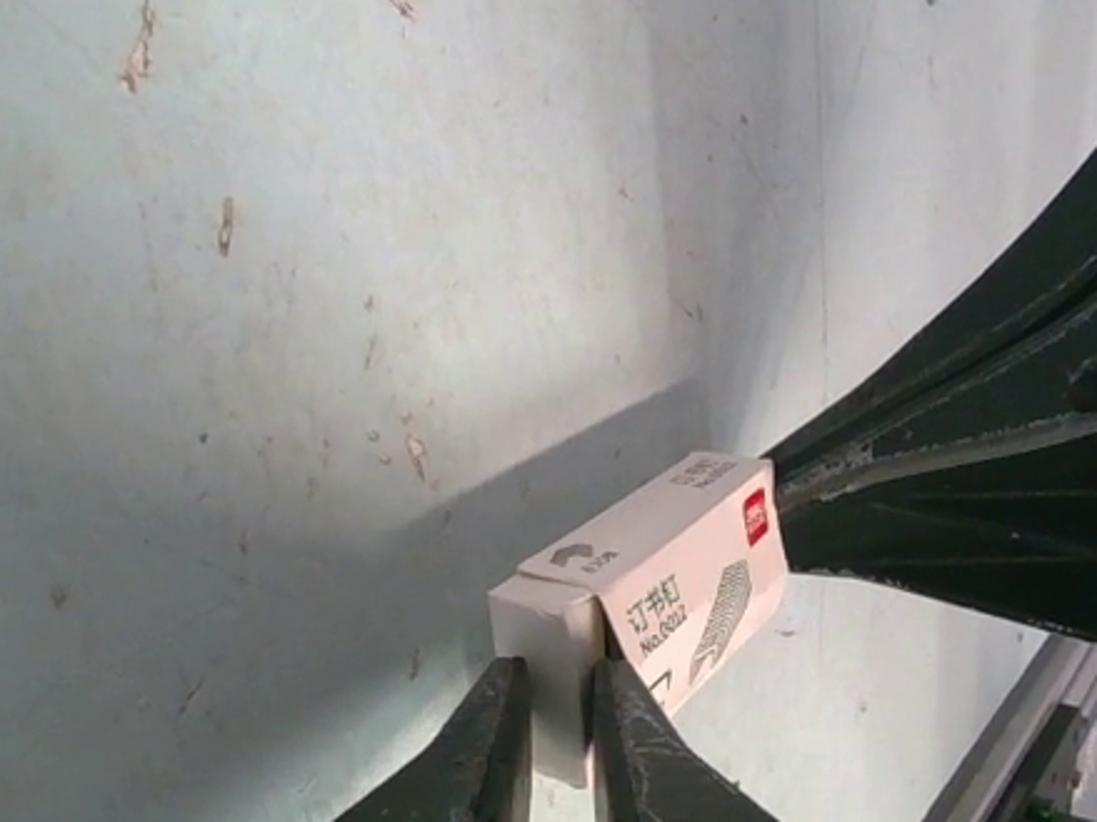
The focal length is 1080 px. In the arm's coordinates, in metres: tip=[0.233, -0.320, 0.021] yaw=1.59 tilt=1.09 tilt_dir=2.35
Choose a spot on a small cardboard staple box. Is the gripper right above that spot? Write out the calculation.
Small cardboard staple box: pixel (655, 585)
Spot straight below the gripper: (472, 659)
Error right in the picture ≈ 0.012 m
Error up in the picture ≈ 0.012 m
Picture right, in the arm's axes = (cos(yaw), sin(yaw)) = (cos(1.59), sin(1.59)) = (-0.019, 1.000)
Picture up, in the arm's axes = (-sin(yaw), cos(yaw)) = (-1.000, -0.019)
Move = error right × picture right + error up × picture up = 0.012 × (-0.019, 1.000) + 0.012 × (-1.000, -0.019) = (-0.012, 0.012) m
Goal = tip + move = (0.233, -0.320) + (-0.012, 0.012) = (0.221, -0.308) m
Distance to move = √((-0.012)² + 0.012²) = 0.017 m
Lined up (within 0.02 m)? 0.017 < 0.02, so yes
